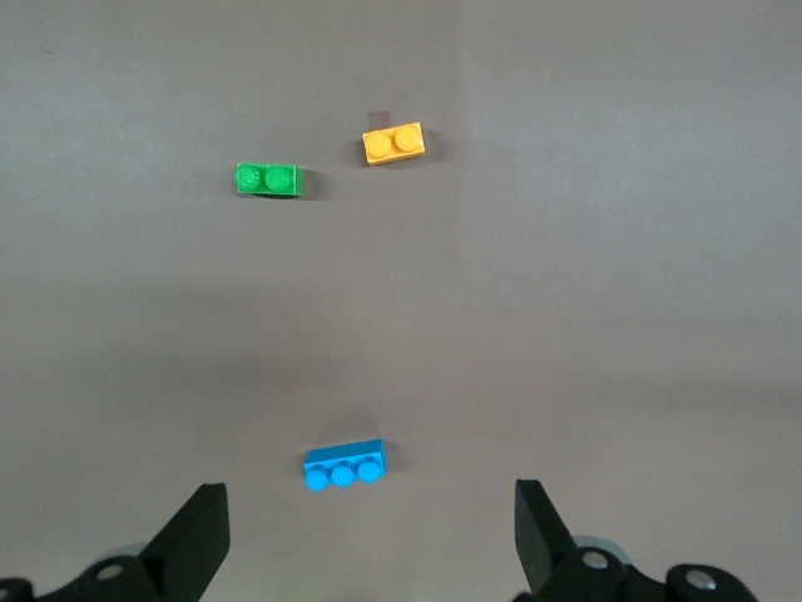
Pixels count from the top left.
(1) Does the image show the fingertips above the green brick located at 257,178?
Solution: No.
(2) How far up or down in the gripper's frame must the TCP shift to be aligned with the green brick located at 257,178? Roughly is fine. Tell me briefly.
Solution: The gripper should go 17 cm up.
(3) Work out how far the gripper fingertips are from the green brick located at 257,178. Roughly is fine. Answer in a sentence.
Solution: The distance separating the green brick located at 257,178 from the fingertips is 43 cm.
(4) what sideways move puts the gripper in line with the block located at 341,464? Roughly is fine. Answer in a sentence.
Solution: The TCP must translate sideways to align with the block located at 341,464, by 7 cm to the left.
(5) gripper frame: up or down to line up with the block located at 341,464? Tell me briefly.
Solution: Move down.
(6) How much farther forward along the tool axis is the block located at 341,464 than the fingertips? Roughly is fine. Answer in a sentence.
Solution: Only counting the approach direction, the block located at 341,464 is forward of the fingertip plane by 41 cm.
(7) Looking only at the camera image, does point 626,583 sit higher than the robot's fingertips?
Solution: No.
